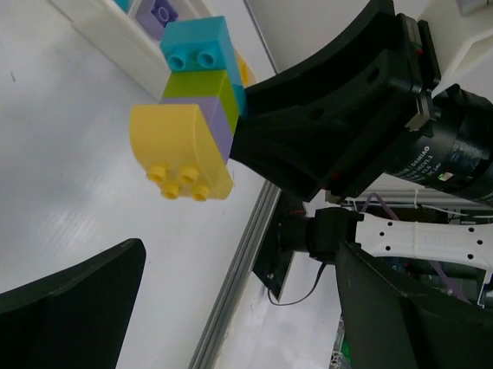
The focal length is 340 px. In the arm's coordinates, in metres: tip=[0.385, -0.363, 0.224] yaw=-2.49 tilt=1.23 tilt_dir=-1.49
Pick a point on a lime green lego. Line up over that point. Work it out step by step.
Lime green lego: pixel (206, 82)
Spot straight below the gripper: (20, 236)
Offset right in the image ≈ 0.007 m
Offset up in the image ≈ 0.082 m
Image right, in the arm's axes = (cos(yaw), sin(yaw)) = (cos(-2.49), sin(-2.49)) = (-0.795, -0.606)
Image up, in the arm's axes = (-sin(yaw), cos(yaw)) = (0.606, -0.795)
Move = offset right · image right + offset up · image up = 0.007 · (-0.795, -0.606) + 0.082 · (0.606, -0.795) = (0.044, -0.069) m
New position = tip + move = (0.385, -0.363) + (0.044, -0.069) = (0.429, -0.432) m
Distance to move = √(0.044² + (-0.069)²) = 0.082 m
Lined up before moving (within 0.02 m)? 0.082 ≥ 0.02, so no
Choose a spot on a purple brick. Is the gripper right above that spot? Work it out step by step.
Purple brick: pixel (210, 104)
Spot straight below the gripper: (20, 236)
Offset right in the image ≈ 0.003 m
Offset up in the image ≈ 0.068 m
Image right, in the arm's axes = (cos(yaw), sin(yaw)) = (cos(-2.49), sin(-2.49)) = (-0.795, -0.606)
Image up, in the arm's axes = (-sin(yaw), cos(yaw)) = (0.606, -0.795)
Move = offset right · image right + offset up · image up = 0.003 · (-0.795, -0.606) + 0.068 · (0.606, -0.795) = (0.039, -0.056) m
New position = tip + move = (0.385, -0.363) + (0.039, -0.056) = (0.424, -0.419) m
Distance to move = √(0.039² + (-0.056)²) = 0.068 m
Lined up (within 0.02 m)? 0.068 ≥ 0.02, so no
